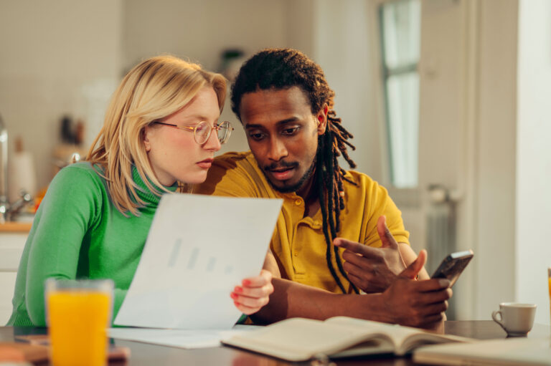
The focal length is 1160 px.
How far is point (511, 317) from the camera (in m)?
2.360
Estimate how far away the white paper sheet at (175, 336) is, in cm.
223.3
